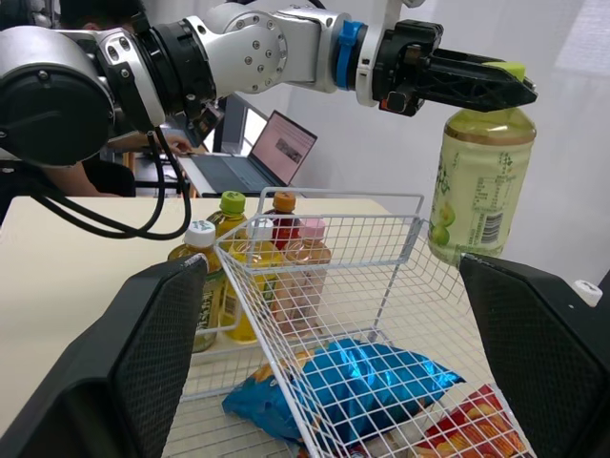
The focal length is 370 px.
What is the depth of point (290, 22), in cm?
26.1
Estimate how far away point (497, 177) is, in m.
0.237
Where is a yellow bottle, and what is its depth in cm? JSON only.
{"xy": [265, 255], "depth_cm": 39.4}
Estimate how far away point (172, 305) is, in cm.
7.6
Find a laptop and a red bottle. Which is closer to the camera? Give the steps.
Laptop: pixel (284, 143), depth ≈ 111.0 cm
Red bottle: pixel (284, 200), depth ≈ 44.8 cm
Compare the depths: 44.8 < 111.0
Closer: red bottle
